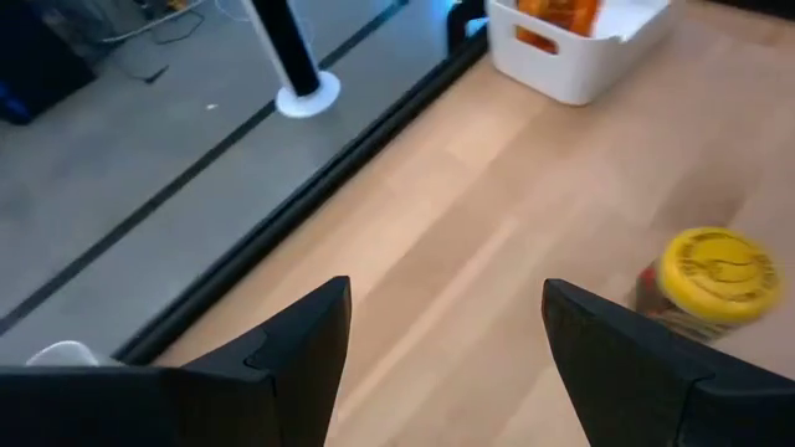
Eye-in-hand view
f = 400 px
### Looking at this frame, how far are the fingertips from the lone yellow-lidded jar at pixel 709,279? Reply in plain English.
The distance separating the lone yellow-lidded jar at pixel 709,279 from the fingertips is 16.0 cm.

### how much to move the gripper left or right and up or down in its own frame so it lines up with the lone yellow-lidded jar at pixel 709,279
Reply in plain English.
The sideways and vertical offset from the gripper's axis to the lone yellow-lidded jar at pixel 709,279 is 13.7 cm to the right and 3.3 cm down.

